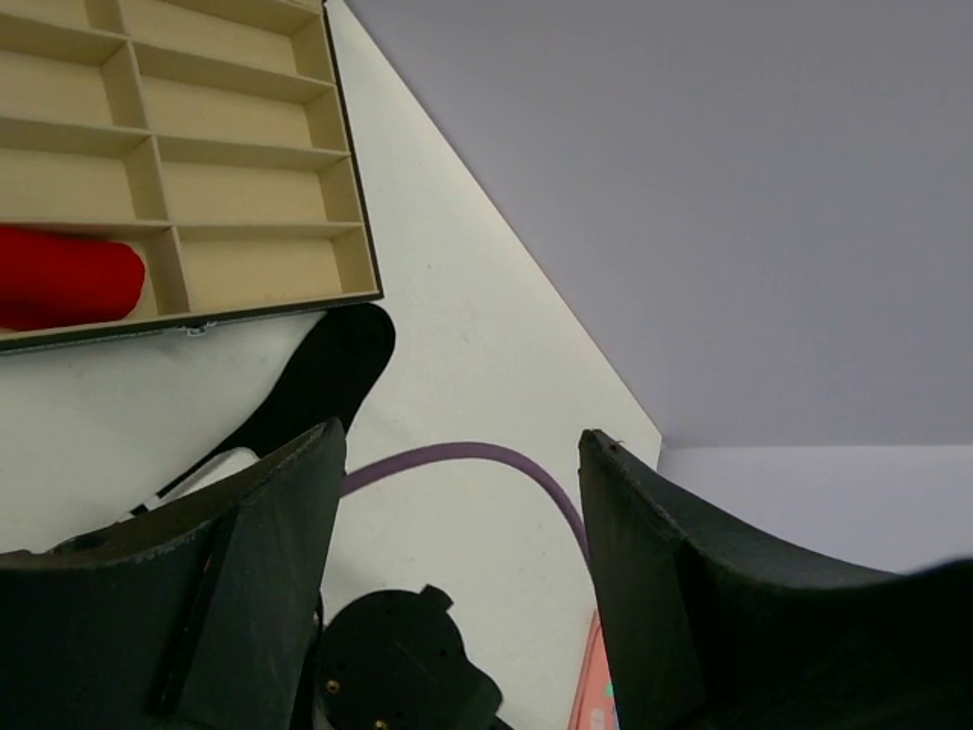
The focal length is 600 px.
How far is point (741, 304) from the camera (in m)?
0.733
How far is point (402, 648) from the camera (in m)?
0.224
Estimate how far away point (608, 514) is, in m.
0.117
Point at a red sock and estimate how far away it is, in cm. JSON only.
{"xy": [58, 280], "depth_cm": 32.5}
